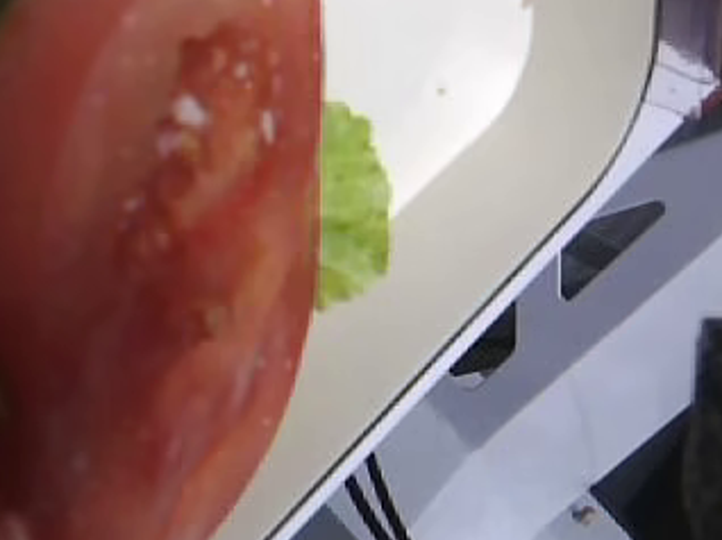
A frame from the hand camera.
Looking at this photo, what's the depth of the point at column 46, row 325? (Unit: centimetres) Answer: ~11.2 cm.
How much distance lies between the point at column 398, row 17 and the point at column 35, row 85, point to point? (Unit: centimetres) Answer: ~10.2 cm.
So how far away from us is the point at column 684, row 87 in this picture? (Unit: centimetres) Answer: ~24.6 cm.
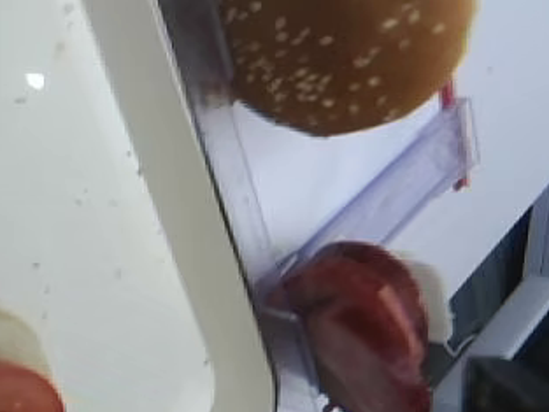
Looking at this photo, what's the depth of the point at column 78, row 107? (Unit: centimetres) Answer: ~26.5 cm.
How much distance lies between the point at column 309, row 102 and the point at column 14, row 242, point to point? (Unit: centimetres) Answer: ~9.9 cm.
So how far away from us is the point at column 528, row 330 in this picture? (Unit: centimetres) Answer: ~49.7 cm.
